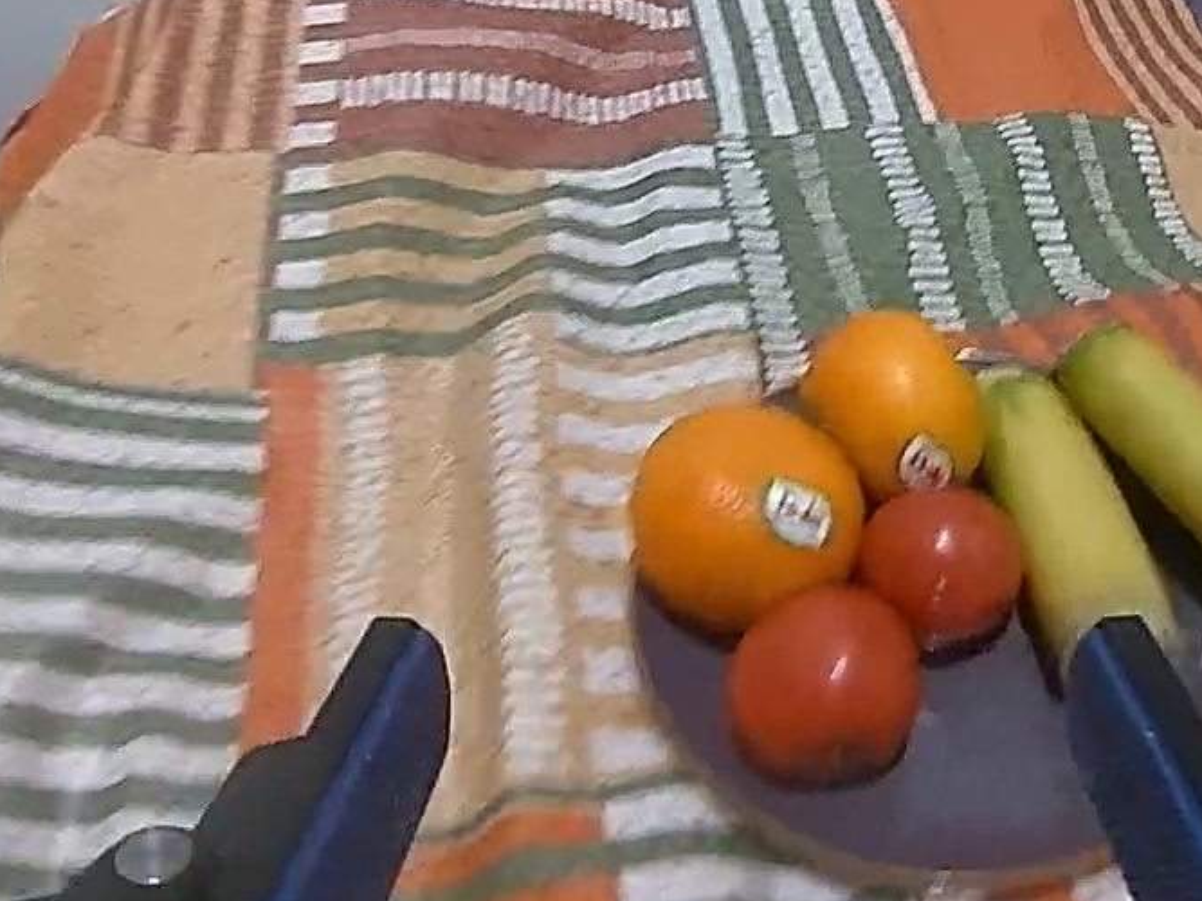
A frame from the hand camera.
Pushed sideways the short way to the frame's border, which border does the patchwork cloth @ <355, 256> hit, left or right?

left

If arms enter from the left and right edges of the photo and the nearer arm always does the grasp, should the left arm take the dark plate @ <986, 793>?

no

